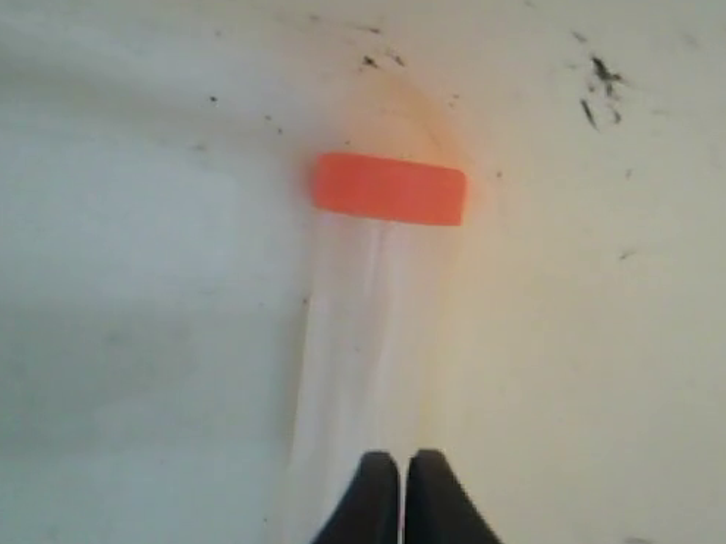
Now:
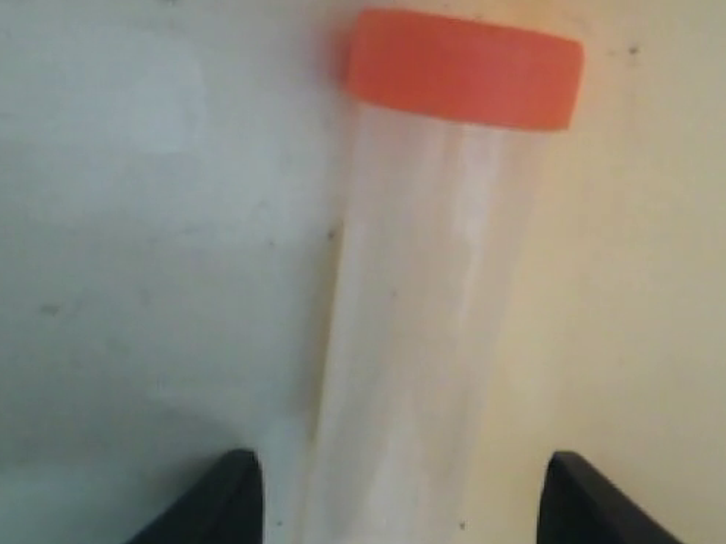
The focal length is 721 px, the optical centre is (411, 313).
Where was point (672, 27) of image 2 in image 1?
[516, 159]
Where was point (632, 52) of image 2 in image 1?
[499, 175]
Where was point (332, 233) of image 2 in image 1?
[304, 299]
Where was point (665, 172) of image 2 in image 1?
[523, 253]
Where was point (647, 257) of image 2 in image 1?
[518, 312]
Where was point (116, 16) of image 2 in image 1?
[165, 157]
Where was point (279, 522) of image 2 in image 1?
[261, 518]
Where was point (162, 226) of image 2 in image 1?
[185, 286]
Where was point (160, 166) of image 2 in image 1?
[186, 247]
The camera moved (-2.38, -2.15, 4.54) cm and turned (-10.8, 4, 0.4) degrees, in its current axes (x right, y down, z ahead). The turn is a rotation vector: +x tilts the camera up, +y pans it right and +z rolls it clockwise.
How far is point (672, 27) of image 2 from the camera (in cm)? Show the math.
Match in image 1: (516, 159)
Lens distortion: small
Without the rotation = (516, 159) rotated by (10.8, -4, -0.4) degrees = (468, 10)
Disparity in x = 468 − 672 = -204 px
Pixels from centre = 468 − 411 = 57 px
Depth = (focal length × move right − pixels from centre × move ahead) / disparity = (721 × (-2.38) − 57 × 4.54) / (-204) = (-1715.98 − 258.78) / (-204) = -1974.76 / (-204) = 9.7 cm
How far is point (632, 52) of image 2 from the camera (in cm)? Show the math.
Match in image 1: (499, 175)
Lens distortion: small
Without the rotation = (499, 175) rotated by (10.8, -4, -0.4) degrees = (450, 28)
Disparity in x = 450 − 632 = -182 px
Pixels from centre = 450 − 411 = 39 px
Depth = (focal length × move right − pixels from centre × move ahead) / disparity = (721 × (-2.38) − 39 × 4.54) / (-182) = (-1715.98 − 177.06) / (-182) = -1893.04 / (-182) = 10.4 cm
